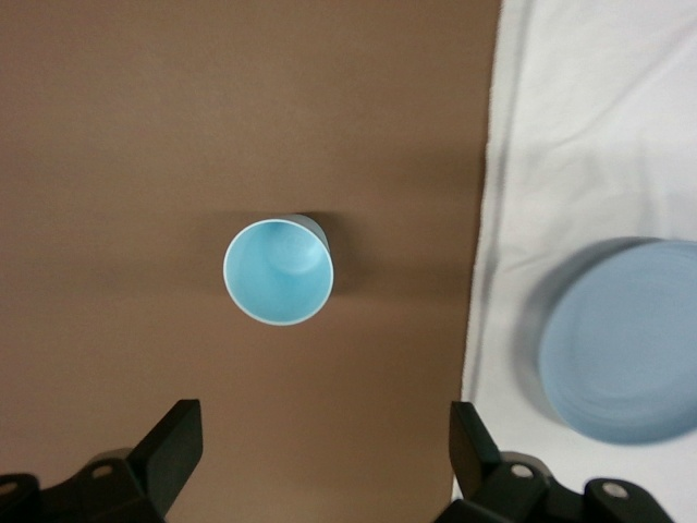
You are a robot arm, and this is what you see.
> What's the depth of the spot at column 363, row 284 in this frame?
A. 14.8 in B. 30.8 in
A. 14.8 in
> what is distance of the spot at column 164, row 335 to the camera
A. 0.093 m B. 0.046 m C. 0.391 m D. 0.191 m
C. 0.391 m
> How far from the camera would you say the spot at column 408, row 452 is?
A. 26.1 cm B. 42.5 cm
B. 42.5 cm
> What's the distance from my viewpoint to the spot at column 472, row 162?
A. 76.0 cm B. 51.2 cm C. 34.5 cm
C. 34.5 cm
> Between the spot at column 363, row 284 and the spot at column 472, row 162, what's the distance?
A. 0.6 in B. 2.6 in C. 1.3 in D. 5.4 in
D. 5.4 in
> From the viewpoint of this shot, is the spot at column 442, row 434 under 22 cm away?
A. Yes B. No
B. No
